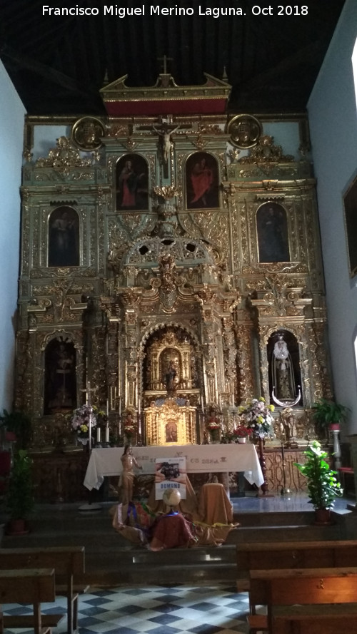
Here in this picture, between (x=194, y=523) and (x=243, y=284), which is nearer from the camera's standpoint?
(x=194, y=523)

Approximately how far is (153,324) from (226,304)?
1.93 meters

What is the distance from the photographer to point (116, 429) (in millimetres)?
13680

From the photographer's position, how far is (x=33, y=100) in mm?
16172

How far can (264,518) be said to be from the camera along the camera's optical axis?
9.73 meters

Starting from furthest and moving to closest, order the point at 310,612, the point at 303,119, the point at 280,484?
the point at 303,119
the point at 280,484
the point at 310,612

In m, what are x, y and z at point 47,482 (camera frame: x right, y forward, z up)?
(-3.09, 13.52, -3.90)

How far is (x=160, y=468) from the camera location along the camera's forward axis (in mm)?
9805

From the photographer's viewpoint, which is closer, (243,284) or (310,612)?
(310,612)

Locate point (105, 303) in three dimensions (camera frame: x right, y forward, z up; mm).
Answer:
(-1853, 14516, 343)

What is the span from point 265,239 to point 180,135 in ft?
12.6

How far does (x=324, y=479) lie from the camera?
9.50 m

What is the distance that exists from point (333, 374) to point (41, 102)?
36.1 feet

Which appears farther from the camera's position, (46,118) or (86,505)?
(46,118)

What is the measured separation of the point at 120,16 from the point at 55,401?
954 centimetres

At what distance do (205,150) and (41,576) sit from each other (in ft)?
44.7

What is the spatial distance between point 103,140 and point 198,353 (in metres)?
6.66

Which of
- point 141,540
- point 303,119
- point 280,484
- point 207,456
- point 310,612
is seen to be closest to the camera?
point 310,612

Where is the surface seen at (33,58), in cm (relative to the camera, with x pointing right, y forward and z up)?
(-383, 1511, 683)

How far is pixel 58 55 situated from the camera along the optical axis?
15289 mm

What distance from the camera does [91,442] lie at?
42.0ft

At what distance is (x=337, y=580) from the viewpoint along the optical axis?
13.5 ft

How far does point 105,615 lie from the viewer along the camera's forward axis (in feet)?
22.2
